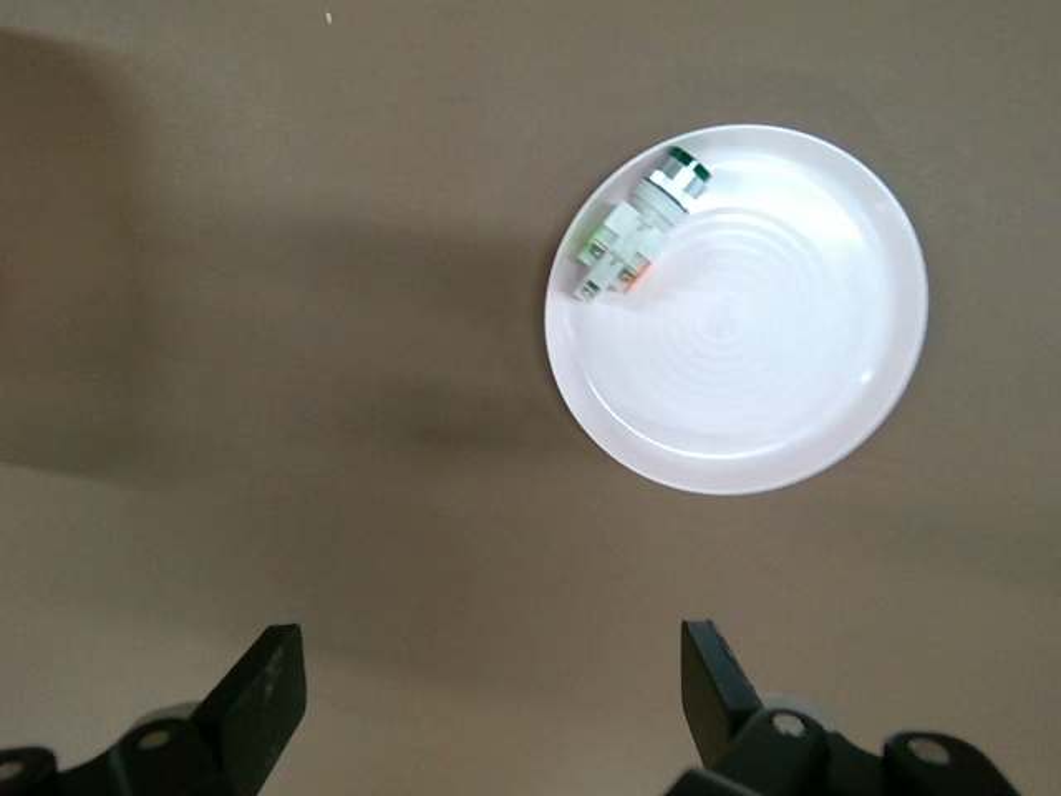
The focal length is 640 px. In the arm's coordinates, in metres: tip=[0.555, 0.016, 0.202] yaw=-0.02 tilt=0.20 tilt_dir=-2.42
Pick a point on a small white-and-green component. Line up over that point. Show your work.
Small white-and-green component: at (627, 241)
Spot straight below the gripper: (565, 415)
Error right in the picture ≈ 0.032 m
Error up in the picture ≈ 0.095 m
Picture right, in the arm's axes = (cos(yaw), sin(yaw)) = (cos(-0.02), sin(-0.02)) = (1.000, -0.020)
Picture up, in the arm's axes = (-sin(yaw), cos(yaw)) = (0.020, 1.000)
Move = error right * picture right + error up * picture up = 0.032 * (1.000, -0.020) + 0.095 * (0.020, 1.000) = (0.034, 0.094) m
Goal = tip + move = (0.555, 0.016) + (0.034, 0.094) = (0.589, 0.110) m
Distance to move = sqrt(0.034^2 + 0.094^2) = 0.100 m
Already lined up (within 0.02 m)? 0.100 >= 0.02, so no
